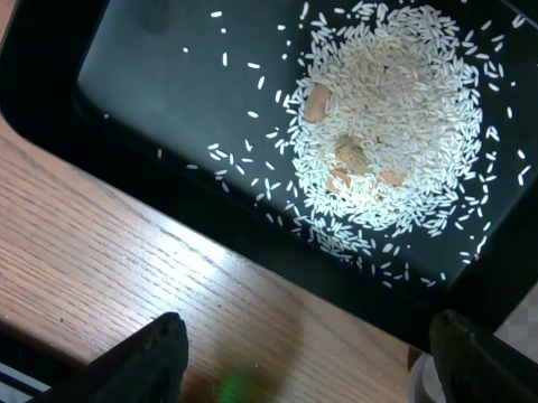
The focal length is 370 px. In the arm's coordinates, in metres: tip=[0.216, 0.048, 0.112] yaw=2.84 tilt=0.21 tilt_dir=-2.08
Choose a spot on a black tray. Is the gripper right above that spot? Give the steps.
Black tray: pixel (83, 95)
Going straight down, the gripper lands at: (296, 207)
Error right in the picture ≈ -0.114 m
Error up in the picture ≈ 0.062 m
Picture right, in the arm's axes = (cos(yaw), sin(yaw)) = (cos(2.84), sin(2.84)) = (-0.955, 0.297)
Picture up, in the arm's axes = (-sin(yaw), cos(yaw)) = (-0.297, -0.955)
Move = error right * picture right + error up * picture up = -0.114 * (-0.955, 0.297) + 0.062 * (-0.297, -0.955) = (0.090, -0.093) m
New position = tip + move = (0.216, 0.048) + (0.090, -0.093) = (0.306, -0.045) m
Length of the move = sqrt(0.090^2 + (-0.093)^2) = 0.129 m
Lined up (within 0.02 m)? 0.129 >= 0.02, so no
